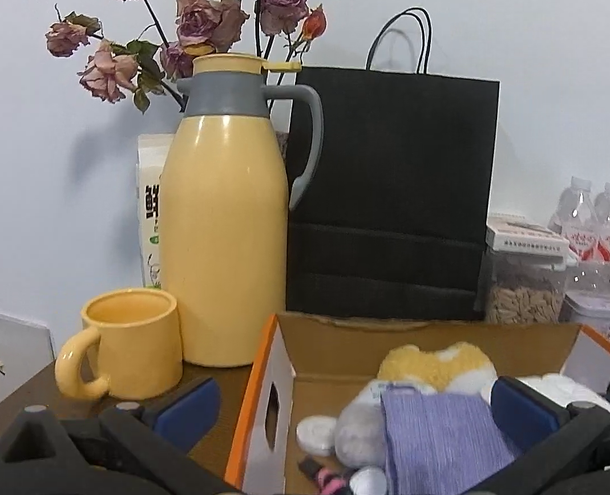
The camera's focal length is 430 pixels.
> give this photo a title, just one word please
clutter
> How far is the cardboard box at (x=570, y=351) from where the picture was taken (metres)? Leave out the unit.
0.379
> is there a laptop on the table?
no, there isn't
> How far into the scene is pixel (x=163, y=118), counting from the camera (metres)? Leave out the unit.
0.647
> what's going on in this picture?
a gripper is reaching over an open box of assorted items on a table, with a yellow jug, a matching mug, a black paper bag and some dried-looking flowers around it.
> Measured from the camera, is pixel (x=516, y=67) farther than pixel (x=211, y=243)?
Yes
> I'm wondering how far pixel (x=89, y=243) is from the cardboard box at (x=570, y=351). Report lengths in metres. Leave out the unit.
0.778
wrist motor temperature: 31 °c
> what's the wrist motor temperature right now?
the wrist motor is at 31 °c.
